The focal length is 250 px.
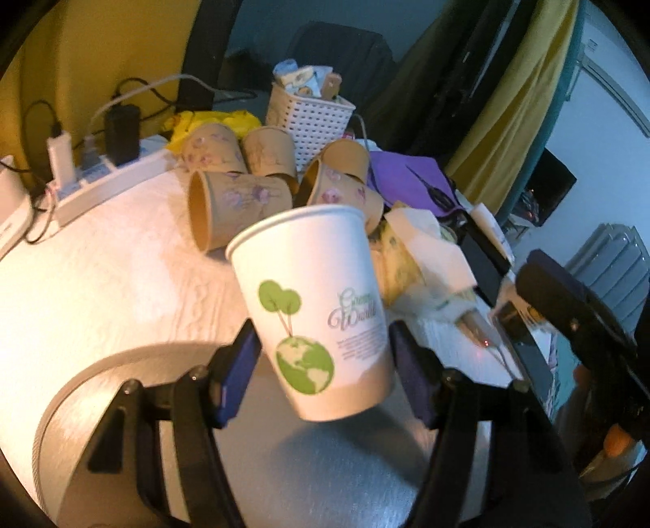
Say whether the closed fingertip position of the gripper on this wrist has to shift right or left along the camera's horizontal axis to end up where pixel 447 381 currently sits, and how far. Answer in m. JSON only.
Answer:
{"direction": "right", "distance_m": 0.042}

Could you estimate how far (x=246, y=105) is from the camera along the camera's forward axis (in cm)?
34.3

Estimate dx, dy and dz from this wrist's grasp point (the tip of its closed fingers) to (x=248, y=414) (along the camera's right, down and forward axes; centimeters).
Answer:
(-4.7, 6.3, 0.3)

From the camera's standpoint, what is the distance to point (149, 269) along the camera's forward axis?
176 mm

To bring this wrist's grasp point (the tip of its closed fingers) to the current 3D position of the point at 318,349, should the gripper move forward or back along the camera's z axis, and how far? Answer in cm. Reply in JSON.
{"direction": "back", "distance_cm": 3.7}

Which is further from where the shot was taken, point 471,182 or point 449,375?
point 471,182

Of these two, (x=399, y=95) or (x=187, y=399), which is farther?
(x=399, y=95)

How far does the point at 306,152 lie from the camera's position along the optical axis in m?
0.325

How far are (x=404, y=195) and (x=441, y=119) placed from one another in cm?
65.3

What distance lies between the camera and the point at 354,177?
0.276m

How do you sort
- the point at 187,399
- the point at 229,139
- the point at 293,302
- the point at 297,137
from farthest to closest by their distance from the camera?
the point at 297,137
the point at 229,139
the point at 293,302
the point at 187,399

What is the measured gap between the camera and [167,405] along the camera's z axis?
61mm

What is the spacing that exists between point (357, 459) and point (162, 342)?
160 mm

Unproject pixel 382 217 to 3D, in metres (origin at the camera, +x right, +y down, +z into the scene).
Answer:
(0.074, -0.057, 0.300)

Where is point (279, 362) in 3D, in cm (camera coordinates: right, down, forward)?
(-1.8, 4.2, 9.9)

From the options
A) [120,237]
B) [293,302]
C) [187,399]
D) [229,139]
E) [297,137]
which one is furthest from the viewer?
[297,137]

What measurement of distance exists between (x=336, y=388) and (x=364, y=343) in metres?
0.022

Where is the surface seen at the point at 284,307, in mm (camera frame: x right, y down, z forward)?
(-15, 17, 96)

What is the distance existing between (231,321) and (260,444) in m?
0.093

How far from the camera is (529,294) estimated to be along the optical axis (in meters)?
0.089

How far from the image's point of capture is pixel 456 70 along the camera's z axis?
58.1 centimetres

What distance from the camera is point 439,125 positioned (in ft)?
2.446

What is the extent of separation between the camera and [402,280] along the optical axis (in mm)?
218

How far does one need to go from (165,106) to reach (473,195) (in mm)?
1004

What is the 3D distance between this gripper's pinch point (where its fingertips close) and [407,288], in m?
0.113

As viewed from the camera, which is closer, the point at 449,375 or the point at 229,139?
the point at 449,375

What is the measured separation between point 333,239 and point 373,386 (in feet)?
0.212
